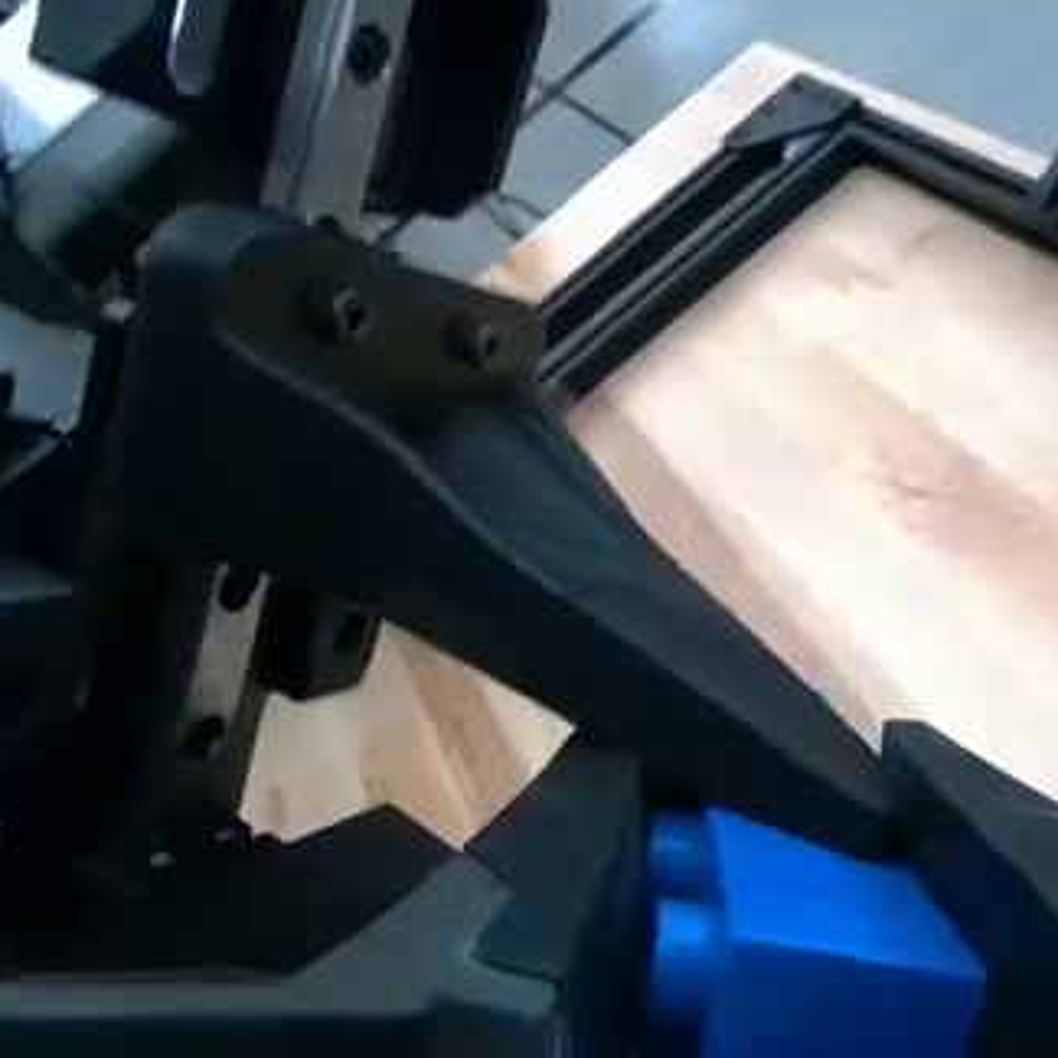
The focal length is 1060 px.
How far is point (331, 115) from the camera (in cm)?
11.6
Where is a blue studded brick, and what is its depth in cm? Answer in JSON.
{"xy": [795, 968], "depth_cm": 7.5}
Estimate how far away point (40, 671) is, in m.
0.110
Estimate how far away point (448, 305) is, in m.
0.120
